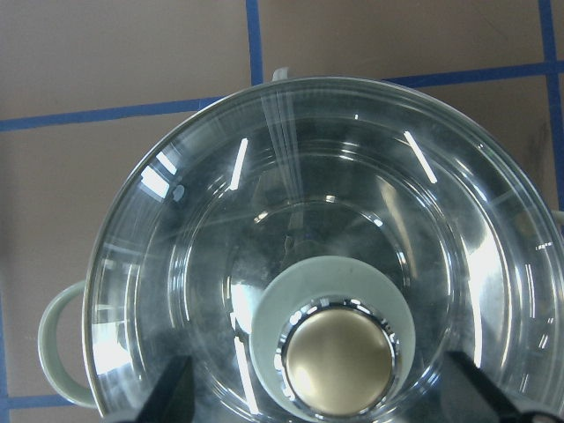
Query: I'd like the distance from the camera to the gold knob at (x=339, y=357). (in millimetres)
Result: around 140 mm
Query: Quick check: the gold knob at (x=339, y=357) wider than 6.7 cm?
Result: no
